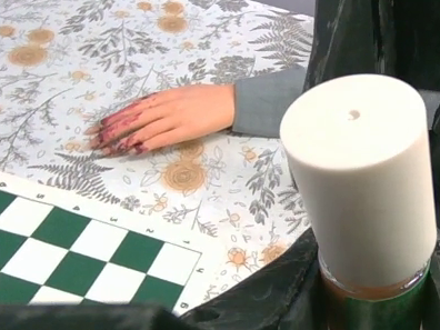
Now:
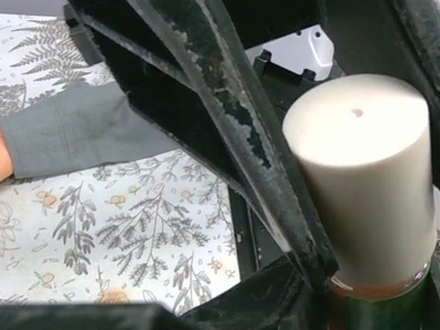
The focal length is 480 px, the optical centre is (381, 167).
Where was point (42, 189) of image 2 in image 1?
[247, 145]
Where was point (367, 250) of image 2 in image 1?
on the gripper
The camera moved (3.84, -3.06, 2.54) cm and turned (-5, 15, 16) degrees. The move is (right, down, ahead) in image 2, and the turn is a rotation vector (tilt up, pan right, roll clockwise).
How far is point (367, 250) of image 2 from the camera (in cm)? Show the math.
Same point in image 1: it moves with the camera, so can't triangulate
Depth ≈ 8.1 cm
